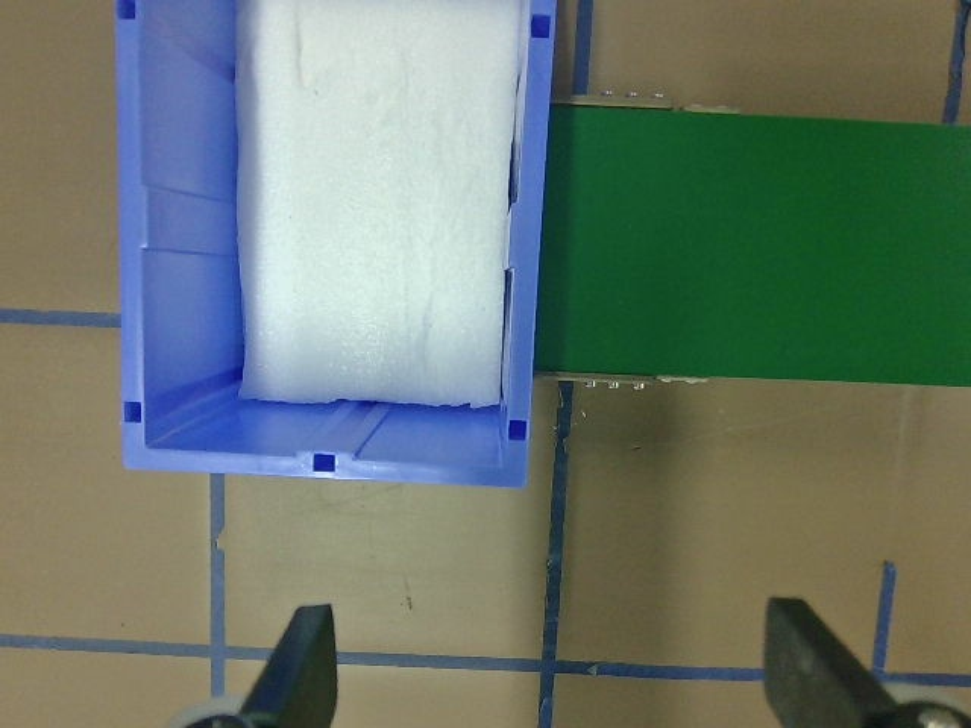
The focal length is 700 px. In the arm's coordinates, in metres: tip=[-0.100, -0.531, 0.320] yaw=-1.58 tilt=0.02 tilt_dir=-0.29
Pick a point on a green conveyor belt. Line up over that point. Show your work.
Green conveyor belt: at (719, 246)
Going straight down, the gripper lands at: (515, 448)
Offset right in the picture ≈ 0.120 m
Offset up in the picture ≈ 0.101 m
Picture right, in the arm's axes = (cos(yaw), sin(yaw)) = (cos(-1.58), sin(-1.58)) = (-0.009, -1.000)
Picture up, in the arm's axes = (-sin(yaw), cos(yaw)) = (1.000, -0.009)
Move = offset right × picture right + offset up × picture up = 0.120 × (-0.009, -1.000) + 0.101 × (1.000, -0.009) = (0.100, -0.121) m
Goal = tip + move = (-0.100, -0.531) + (0.100, -0.121) = (0.000, -0.652) m
Distance to move = √(0.100² + (-0.121)²) = 0.157 m
Lined up already (within 0.02 m)? 0.157 ≥ 0.02, so no
